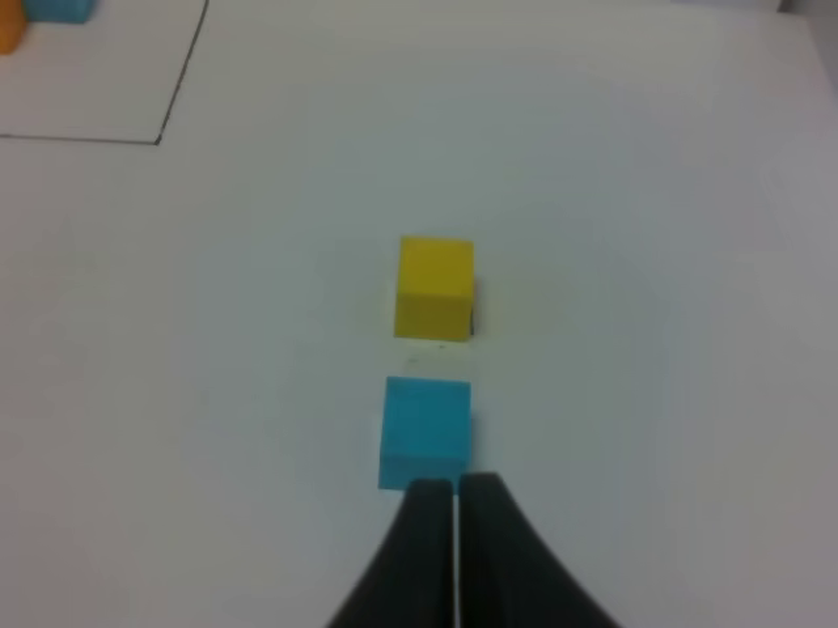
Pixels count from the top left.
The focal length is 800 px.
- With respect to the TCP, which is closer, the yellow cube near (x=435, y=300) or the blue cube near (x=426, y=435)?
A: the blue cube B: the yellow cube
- A
